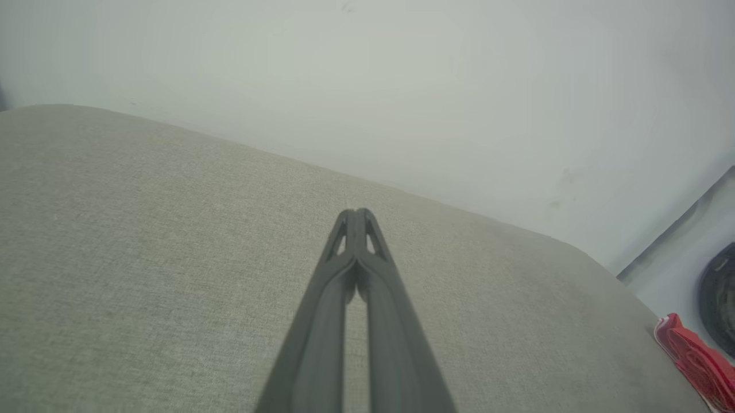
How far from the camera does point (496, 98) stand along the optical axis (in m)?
0.664

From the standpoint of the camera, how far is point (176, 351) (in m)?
0.175

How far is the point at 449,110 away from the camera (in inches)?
26.23

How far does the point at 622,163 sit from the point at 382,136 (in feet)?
2.378

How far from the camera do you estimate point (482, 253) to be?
417 millimetres

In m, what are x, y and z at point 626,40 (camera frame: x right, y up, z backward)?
(0.603, 0.364, -0.624)

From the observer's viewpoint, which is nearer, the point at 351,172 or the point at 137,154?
the point at 137,154

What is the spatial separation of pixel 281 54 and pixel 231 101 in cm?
15.2

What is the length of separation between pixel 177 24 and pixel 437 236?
0.622 metres

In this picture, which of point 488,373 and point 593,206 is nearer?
point 488,373

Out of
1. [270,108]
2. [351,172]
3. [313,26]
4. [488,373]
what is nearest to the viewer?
[488,373]

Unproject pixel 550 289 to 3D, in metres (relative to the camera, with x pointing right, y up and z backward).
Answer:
(0.267, -0.135, -0.404)

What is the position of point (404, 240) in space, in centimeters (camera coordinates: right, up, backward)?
(4.9, -5.6, -36.8)

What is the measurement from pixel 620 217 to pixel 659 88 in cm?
43.2

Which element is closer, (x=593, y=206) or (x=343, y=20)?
(x=343, y=20)

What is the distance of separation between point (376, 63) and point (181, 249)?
519 mm

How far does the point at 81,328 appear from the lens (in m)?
0.165

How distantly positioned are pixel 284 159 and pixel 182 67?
0.331m

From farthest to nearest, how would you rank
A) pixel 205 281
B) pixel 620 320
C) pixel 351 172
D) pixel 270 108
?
pixel 351 172 > pixel 270 108 > pixel 620 320 > pixel 205 281

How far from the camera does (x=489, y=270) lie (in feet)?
1.263

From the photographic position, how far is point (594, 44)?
2.041 ft

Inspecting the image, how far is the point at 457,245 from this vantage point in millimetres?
411

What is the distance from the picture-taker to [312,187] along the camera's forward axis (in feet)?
1.331
